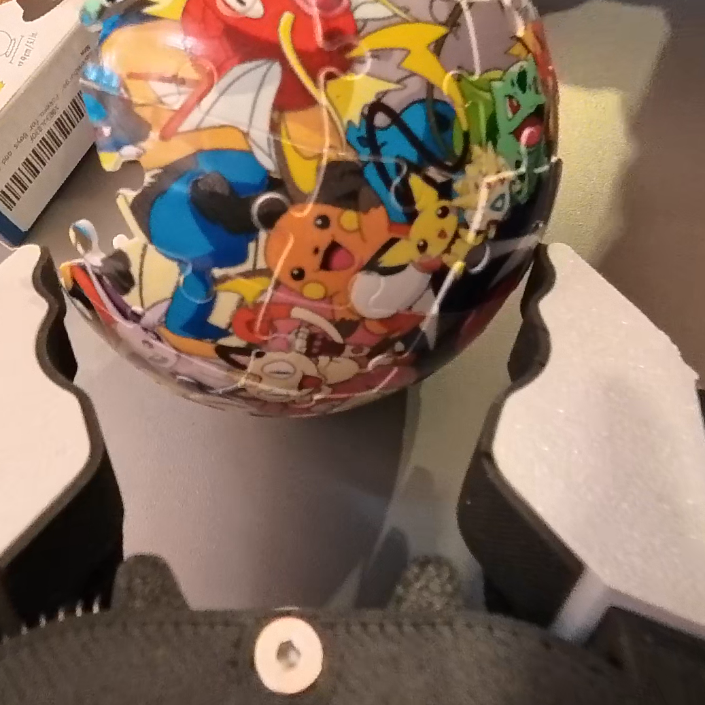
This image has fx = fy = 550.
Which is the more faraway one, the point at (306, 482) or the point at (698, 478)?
The point at (306, 482).
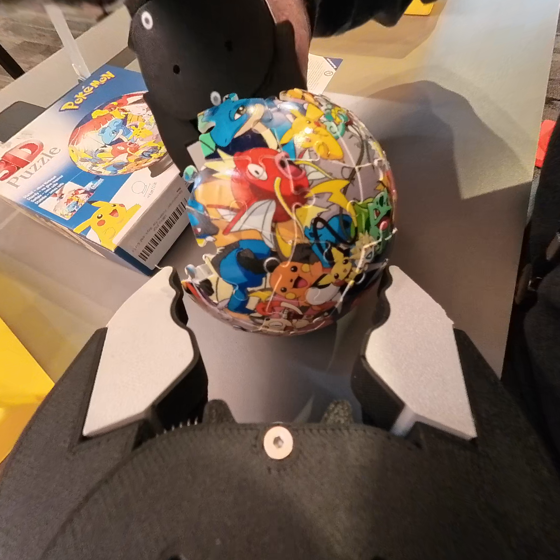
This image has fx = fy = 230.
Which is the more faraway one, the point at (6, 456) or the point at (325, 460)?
The point at (6, 456).
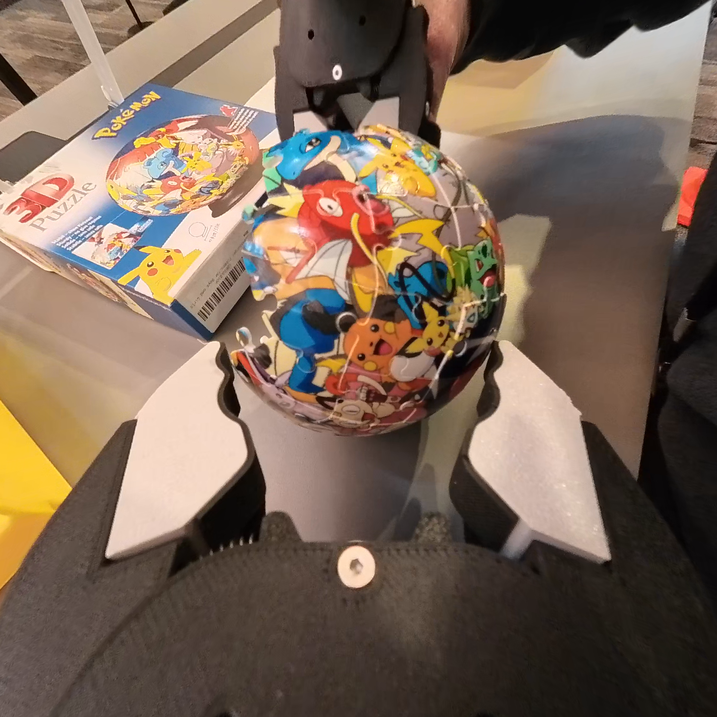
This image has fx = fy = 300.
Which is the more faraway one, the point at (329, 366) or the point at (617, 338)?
The point at (617, 338).
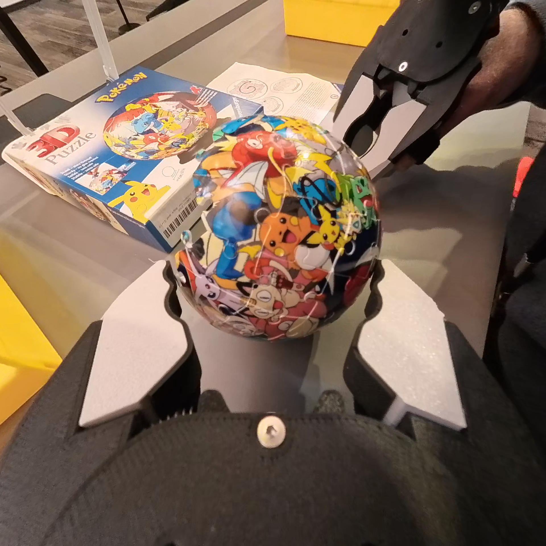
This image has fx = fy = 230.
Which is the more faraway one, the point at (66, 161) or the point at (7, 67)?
The point at (7, 67).
